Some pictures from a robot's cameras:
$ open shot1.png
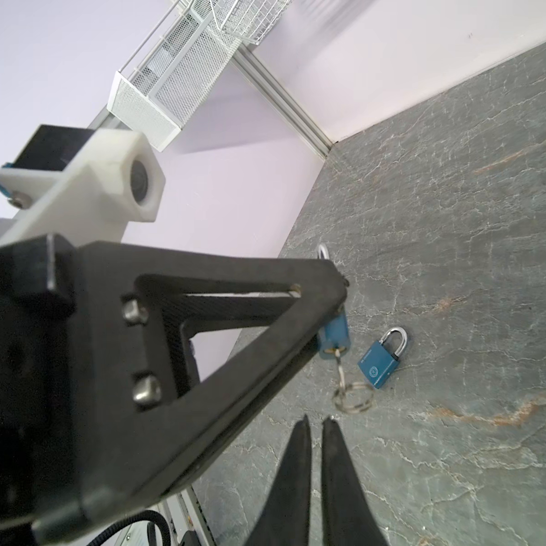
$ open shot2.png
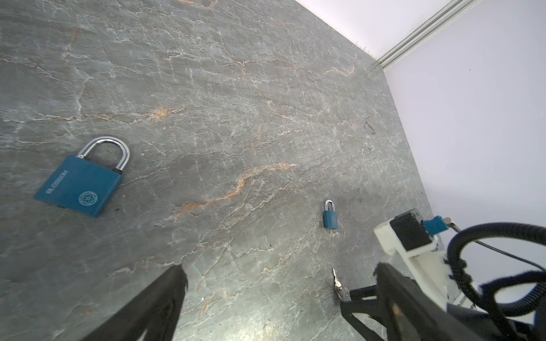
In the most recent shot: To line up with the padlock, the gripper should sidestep left.
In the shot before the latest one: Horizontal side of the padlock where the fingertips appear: left
